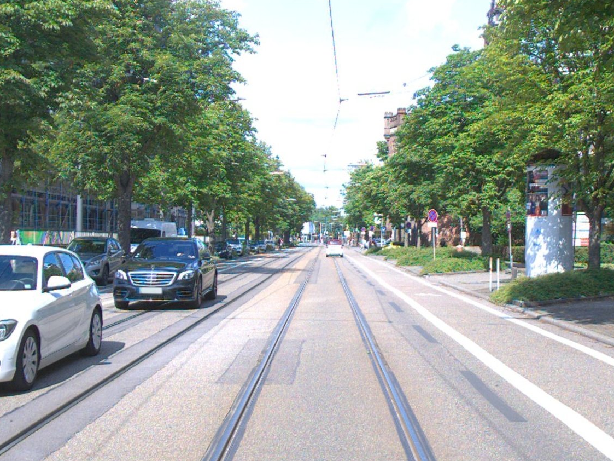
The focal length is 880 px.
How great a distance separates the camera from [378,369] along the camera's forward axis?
417 inches

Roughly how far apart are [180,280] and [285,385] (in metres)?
10.4

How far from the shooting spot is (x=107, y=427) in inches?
282

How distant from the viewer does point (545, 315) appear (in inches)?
738

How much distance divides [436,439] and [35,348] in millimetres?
4400

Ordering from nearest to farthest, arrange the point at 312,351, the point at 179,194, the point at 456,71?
the point at 312,351 < the point at 456,71 < the point at 179,194

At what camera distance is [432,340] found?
13531mm

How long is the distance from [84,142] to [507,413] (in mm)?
27481

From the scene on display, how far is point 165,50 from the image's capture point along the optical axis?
3894 cm

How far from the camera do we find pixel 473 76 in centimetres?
4234

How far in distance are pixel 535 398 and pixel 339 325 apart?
7521mm

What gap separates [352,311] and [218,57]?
60.5 ft

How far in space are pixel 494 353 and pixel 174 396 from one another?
5.47 meters

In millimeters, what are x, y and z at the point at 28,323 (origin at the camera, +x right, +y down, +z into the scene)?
(-2797, 886, 8910)

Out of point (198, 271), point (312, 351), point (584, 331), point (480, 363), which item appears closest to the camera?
point (480, 363)

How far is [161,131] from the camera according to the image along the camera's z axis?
37362mm

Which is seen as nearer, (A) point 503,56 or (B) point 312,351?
(B) point 312,351

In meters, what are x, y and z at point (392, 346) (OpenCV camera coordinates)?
(1.25, 1.61, 12.85)

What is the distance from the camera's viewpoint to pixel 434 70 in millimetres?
46613

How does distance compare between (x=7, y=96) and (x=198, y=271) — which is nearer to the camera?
(x=198, y=271)

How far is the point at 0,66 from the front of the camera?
23754mm

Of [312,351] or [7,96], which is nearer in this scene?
[312,351]

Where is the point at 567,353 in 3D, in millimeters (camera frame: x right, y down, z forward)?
(3711, 1677, 12508)
